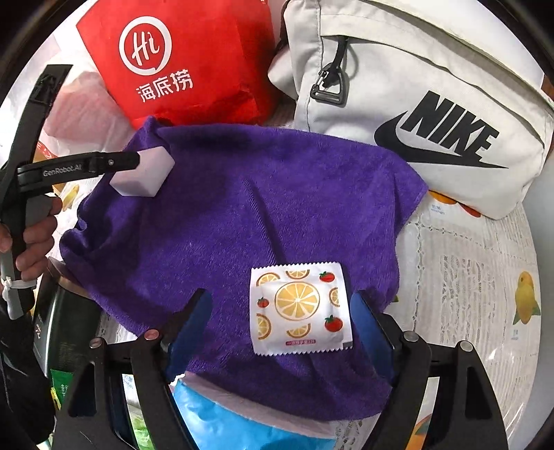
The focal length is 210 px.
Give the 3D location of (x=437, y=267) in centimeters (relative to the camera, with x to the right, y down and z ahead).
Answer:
(13.3, 2.7, 14.6)

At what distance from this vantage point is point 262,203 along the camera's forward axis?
18.3 centimetres

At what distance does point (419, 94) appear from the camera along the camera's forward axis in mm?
111

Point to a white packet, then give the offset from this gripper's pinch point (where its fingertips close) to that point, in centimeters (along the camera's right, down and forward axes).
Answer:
(300,308), offset (1.1, 1.1, 0.2)

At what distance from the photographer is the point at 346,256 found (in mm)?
150

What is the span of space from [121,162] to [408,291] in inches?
10.59

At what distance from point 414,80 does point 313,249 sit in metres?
0.159

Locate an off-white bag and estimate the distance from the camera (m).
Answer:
(416, 104), 0.117 m

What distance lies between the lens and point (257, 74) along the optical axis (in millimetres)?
185

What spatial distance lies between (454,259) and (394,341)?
0.456 feet

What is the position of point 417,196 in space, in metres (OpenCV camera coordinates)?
(0.108, -0.031, 0.144)

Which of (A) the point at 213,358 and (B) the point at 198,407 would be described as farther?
(A) the point at 213,358

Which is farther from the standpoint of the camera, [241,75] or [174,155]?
[174,155]

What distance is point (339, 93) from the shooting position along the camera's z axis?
143mm

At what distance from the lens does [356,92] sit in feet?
0.447

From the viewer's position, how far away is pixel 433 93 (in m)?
0.105

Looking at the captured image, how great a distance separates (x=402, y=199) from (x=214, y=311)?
165mm

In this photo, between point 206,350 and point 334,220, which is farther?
point 334,220

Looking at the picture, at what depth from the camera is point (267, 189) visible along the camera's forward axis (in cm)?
19.0

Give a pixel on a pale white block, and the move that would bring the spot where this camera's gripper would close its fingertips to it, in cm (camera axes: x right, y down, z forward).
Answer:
(144, 173), offset (-14.0, -9.9, 4.8)
